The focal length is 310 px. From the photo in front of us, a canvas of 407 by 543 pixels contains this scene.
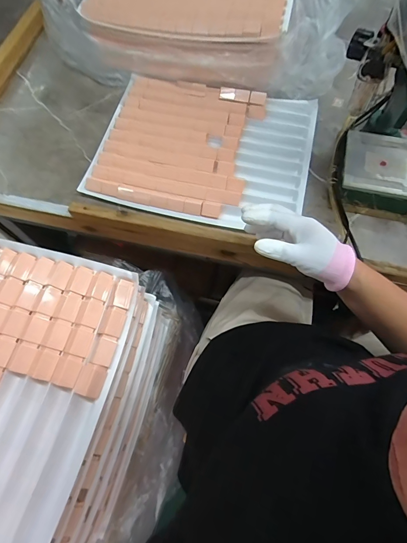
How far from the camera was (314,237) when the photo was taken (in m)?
0.367

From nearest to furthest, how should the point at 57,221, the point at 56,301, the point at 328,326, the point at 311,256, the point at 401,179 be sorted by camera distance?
the point at 311,256 < the point at 56,301 < the point at 401,179 < the point at 57,221 < the point at 328,326

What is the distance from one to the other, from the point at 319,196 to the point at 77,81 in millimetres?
558

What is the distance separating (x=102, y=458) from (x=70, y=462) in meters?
0.074

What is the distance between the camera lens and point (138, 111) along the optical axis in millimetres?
607

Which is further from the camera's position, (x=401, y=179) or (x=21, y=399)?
(x=401, y=179)

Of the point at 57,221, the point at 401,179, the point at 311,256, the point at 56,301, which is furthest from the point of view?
the point at 57,221

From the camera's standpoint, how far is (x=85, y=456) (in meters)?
0.380

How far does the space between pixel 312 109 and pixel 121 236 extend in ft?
1.449

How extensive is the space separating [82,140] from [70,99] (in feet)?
0.369

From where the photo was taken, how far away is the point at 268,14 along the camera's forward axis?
0.537m

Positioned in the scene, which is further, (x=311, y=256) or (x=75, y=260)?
(x=75, y=260)

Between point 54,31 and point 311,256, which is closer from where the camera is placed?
point 311,256

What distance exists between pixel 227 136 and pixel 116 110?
23.0 cm

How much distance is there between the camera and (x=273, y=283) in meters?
0.590

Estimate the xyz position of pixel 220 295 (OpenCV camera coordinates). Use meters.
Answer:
(0.066, 0.093, 1.177)

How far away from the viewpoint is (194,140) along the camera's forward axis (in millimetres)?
580

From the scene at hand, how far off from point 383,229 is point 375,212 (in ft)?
0.121

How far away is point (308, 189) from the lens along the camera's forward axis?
559 mm

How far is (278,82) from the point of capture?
0.609 m

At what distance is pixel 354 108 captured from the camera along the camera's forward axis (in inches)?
20.16

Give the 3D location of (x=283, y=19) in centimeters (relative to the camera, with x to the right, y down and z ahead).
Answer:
(14.1, -44.6, 54.5)

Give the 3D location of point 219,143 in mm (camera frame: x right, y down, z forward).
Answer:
(30, -241, 582)
